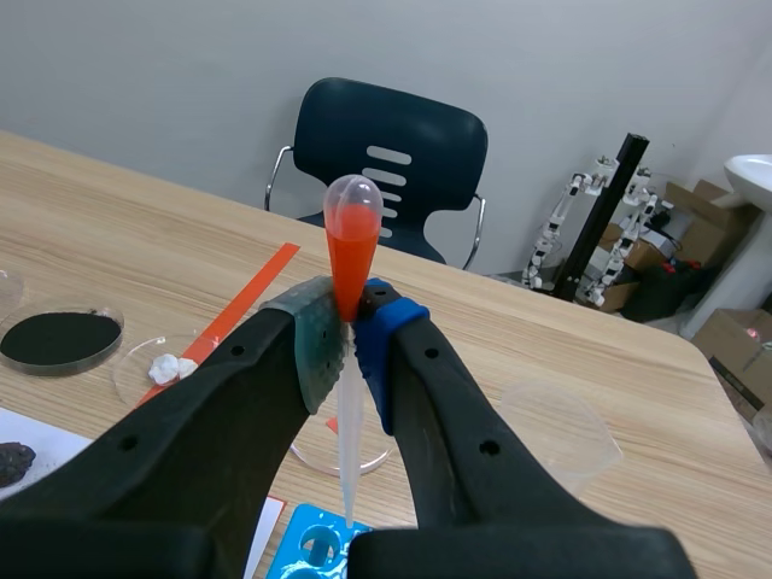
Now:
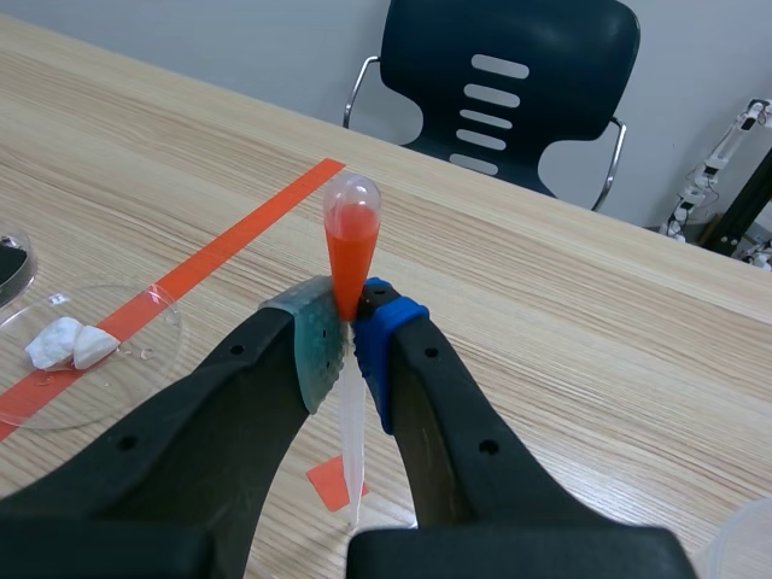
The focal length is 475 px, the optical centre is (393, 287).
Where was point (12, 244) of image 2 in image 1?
[99, 313]
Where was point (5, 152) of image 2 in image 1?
[57, 248]
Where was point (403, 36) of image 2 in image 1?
[312, 132]
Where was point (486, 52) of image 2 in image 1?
[378, 144]
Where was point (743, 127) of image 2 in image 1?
[571, 193]
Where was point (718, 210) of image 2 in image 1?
[563, 256]
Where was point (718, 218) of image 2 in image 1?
[564, 262]
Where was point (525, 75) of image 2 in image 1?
[408, 162]
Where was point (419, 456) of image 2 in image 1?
on the gripper
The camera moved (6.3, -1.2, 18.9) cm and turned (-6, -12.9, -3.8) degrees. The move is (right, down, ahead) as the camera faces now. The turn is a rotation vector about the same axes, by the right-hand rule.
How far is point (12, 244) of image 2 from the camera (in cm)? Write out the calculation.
Same point in image 1: (99, 313)
Lens distortion: small
Without the rotation = (99, 313) rotated by (6, 12.9, 3.8) degrees = (231, 249)
Shift in x = 231 - 12 = 219 px
Pixels from centre = 231 - 393 = -162 px
Depth = (focal length * move right - pixels from centre * move ahead) / shift = (475 * 6.3 - (-162) * 18.9) / 219 = (2992.5 - (-3061.8)) / 219 = 6054.3 / 219 = 27.6 cm
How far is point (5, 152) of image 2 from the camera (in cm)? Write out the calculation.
Same point in image 1: (57, 248)
Lens distortion: small
Without the rotation = (57, 248) rotated by (6, 12.9, 3.8) degrees = (198, 188)
Shift in x = 198 - 5 = 193 px
Pixels from centre = 198 - 393 = -195 px
Depth = (focal length * move right - pixels from centre * move ahead) / shift = (475 * 6.3 - (-195) * 18.9) / 193 = (2992.5 - (-3685.5)) / 193 = 6678 / 193 = 34.6 cm
